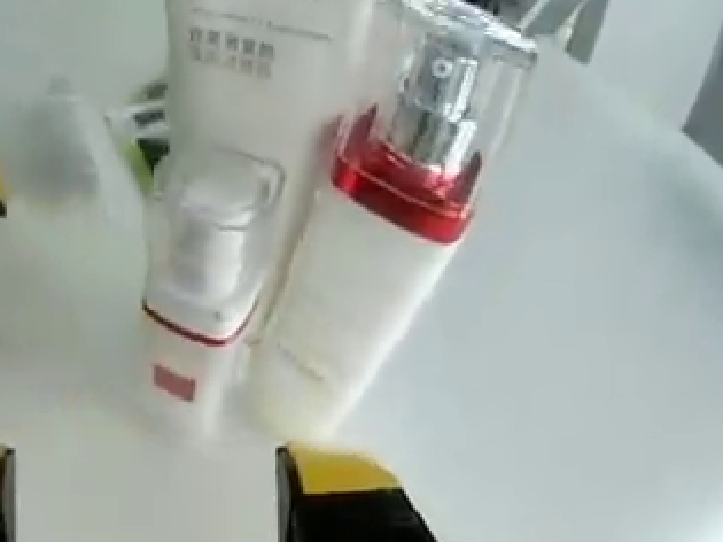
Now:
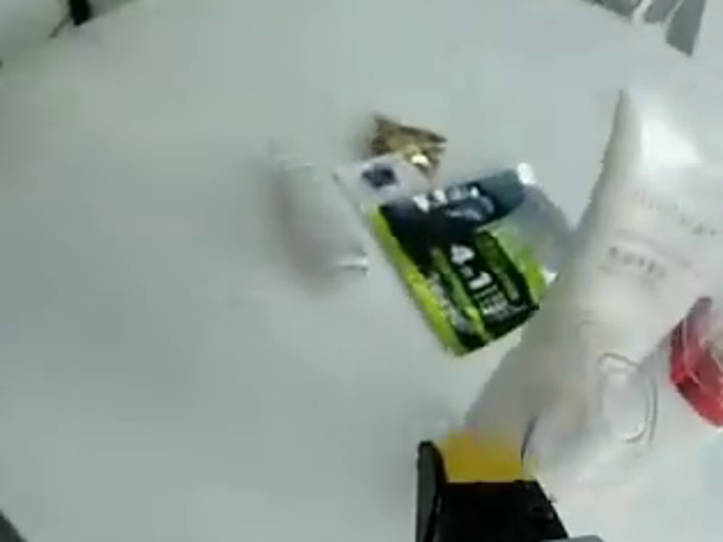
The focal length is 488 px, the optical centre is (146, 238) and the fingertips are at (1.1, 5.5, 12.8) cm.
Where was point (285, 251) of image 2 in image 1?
[34, 171]
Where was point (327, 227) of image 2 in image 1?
[66, 142]
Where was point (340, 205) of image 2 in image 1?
[90, 131]
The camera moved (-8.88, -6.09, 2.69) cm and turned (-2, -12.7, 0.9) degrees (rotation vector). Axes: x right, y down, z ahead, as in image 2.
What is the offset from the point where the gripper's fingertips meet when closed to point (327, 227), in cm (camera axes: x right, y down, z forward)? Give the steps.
Same point in image 1: (66, 142)
Lens distortion: small
Without the rotation = (66, 142) rotated by (2, 12.7, -0.9) degrees = (173, 126)
Shift in x = 173 - 327 = -154 px
Pixels from centre = 173 - 146 = 27 px
Depth = (focal length * move right - pixels from centre * move ahead) / shift = (488 * (-8.88) - 27 * 2.69) / (-154) = (-4333.44 - 72.63) / (-154) = -4406.07 / (-154) = 28.6 cm
Right of the camera ~ 11.2 cm
Down from the camera ~ -0.7 cm
Offset = (right, down, depth) - fingertips = (11.2, -0.7, 28.6) - (1.1, 5.5, 12.8) = (10.1, -6.2, 15.8) cm
If I closed now, would that point be between the fingertips? no
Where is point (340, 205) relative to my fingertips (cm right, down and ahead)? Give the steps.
Same point in image 1: (90, 131)
Lens distortion: too large to triangulate
Depth by eye ~ 31.3 cm
Right of the camera ~ 13.3 cm
Down from the camera ~ -2.3 cm
Offset = (right, down, depth) - fingertips = (13.3, -2.3, 31.3) - (1.1, 5.5, 12.8) = (12.2, -7.8, 18.5) cm
If I closed now, would that point be between the fingertips? no
